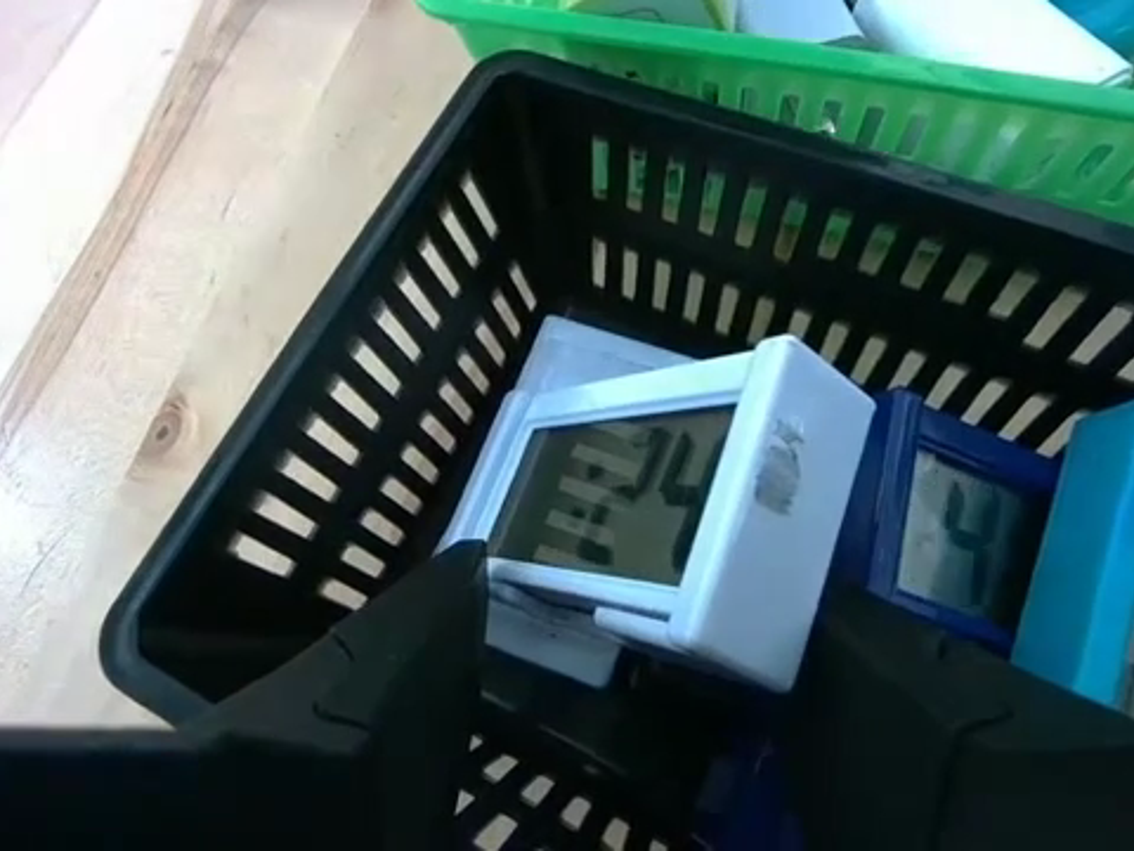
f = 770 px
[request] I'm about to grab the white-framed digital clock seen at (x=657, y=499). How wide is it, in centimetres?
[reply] 3.5
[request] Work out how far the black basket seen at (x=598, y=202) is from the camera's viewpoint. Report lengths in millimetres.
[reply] 141
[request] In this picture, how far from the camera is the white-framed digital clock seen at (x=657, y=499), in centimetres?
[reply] 9.3
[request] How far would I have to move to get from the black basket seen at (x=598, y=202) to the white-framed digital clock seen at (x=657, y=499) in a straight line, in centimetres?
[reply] 7.0
